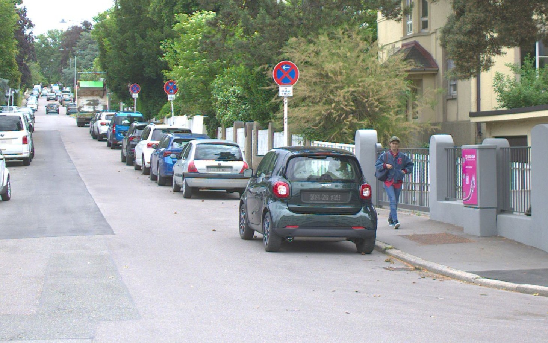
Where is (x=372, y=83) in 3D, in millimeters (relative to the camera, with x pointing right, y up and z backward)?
(2545, 2273, -33413)

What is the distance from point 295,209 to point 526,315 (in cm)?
626

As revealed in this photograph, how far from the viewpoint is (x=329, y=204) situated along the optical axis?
18.7 meters

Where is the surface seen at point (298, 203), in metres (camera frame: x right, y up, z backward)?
(0.37, -0.46, -18.77)

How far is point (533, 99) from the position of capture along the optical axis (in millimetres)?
35918

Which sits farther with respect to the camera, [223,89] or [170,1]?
[170,1]

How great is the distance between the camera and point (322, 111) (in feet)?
112

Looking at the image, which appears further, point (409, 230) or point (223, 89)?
point (223, 89)

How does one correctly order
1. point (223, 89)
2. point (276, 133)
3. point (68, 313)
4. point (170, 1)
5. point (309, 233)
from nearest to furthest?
1. point (68, 313)
2. point (309, 233)
3. point (276, 133)
4. point (223, 89)
5. point (170, 1)

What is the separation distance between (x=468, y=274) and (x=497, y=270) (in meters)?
0.57

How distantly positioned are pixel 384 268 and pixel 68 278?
4.65 m

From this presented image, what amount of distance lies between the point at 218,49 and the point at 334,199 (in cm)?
2534

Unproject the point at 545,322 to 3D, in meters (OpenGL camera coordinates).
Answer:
(2.57, -1.42, -12.29)

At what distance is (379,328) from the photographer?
1135cm

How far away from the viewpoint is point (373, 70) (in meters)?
34.5

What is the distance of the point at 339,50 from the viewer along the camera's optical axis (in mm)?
34860

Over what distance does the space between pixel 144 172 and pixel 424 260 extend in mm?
26099

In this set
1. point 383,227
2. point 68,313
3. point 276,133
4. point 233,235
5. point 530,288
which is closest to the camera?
point 68,313

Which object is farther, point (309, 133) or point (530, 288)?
point (309, 133)

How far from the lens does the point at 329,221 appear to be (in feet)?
61.3

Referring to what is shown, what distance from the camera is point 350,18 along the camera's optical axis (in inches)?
1427

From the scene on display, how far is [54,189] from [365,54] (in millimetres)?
9280

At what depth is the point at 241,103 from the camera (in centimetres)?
5001
